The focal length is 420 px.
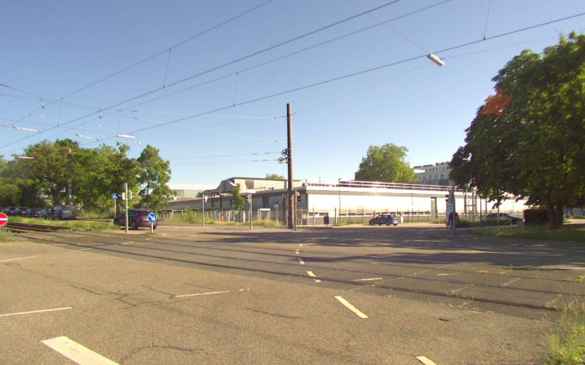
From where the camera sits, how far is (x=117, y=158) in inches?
2307

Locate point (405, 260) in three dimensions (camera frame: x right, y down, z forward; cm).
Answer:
(348, 235, 1269)

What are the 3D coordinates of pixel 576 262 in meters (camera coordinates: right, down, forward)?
(8.67, 2.37, 12.51)

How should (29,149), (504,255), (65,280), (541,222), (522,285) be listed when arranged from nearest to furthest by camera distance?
(522,285) < (65,280) < (504,255) < (541,222) < (29,149)

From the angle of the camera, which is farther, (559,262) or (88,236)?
(88,236)

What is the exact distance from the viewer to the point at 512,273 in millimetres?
9721

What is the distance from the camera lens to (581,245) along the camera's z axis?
2059 centimetres

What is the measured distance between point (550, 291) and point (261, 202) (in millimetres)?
65556

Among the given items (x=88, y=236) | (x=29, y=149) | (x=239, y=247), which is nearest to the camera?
(x=239, y=247)

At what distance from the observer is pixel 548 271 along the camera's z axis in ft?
32.6

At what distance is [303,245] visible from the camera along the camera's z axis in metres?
20.1

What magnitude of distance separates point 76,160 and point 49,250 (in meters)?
60.1

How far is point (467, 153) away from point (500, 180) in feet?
10.5

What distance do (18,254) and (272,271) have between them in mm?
10867

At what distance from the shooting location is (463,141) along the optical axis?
32.9 m

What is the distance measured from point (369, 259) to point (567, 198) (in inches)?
713

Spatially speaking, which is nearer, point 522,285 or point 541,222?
point 522,285

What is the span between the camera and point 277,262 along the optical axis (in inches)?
492

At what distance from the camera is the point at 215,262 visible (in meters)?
12.9

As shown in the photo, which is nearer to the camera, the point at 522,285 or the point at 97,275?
the point at 522,285

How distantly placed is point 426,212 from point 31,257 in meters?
73.4

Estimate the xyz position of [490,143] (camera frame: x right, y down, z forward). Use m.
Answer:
(13.11, -2.49, 27.68)

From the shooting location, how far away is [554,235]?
2330 cm
